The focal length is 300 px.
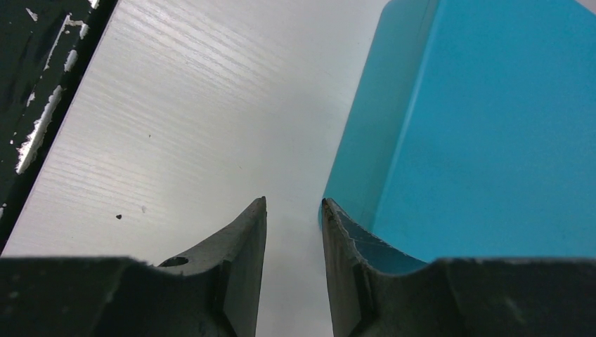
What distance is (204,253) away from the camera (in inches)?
3.20

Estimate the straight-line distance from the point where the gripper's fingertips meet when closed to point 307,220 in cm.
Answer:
5.4

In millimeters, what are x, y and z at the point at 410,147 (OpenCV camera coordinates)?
(56, -11, 148)

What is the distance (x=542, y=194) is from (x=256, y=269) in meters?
0.176

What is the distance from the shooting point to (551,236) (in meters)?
0.184

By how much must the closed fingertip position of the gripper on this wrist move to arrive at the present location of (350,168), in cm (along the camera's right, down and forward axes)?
(3.4, -1.7, 3.1)

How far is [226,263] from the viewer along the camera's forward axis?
0.234ft

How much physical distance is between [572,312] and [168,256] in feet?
0.586

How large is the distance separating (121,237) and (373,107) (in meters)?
0.159

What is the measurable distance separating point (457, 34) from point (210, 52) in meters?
0.132

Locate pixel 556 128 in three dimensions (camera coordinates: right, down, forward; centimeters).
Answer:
(15.5, -2.4, 17.9)

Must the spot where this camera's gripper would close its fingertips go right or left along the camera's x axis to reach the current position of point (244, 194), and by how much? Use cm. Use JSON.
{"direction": "left", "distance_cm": 3.0}

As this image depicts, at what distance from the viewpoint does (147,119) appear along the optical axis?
166 millimetres

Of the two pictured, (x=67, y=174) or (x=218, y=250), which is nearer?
(x=218, y=250)

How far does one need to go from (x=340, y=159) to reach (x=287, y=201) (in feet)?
0.142

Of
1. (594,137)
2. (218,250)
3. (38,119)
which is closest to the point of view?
(218,250)

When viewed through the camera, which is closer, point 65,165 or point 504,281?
point 504,281

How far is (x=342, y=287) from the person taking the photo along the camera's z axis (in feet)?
0.277

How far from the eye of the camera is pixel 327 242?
4.81 inches

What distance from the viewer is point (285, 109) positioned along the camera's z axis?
0.191 metres

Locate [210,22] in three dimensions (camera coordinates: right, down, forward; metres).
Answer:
(-0.049, -0.084, 0.174)

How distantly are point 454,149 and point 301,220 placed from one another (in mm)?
99

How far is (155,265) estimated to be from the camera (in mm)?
171

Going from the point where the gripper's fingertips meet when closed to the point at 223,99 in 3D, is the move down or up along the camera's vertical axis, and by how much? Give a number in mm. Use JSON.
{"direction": "up", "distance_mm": 58}

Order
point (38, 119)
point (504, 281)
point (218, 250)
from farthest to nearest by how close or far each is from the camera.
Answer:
point (38, 119)
point (218, 250)
point (504, 281)

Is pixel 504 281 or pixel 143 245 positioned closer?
pixel 504 281

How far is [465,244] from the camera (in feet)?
0.535
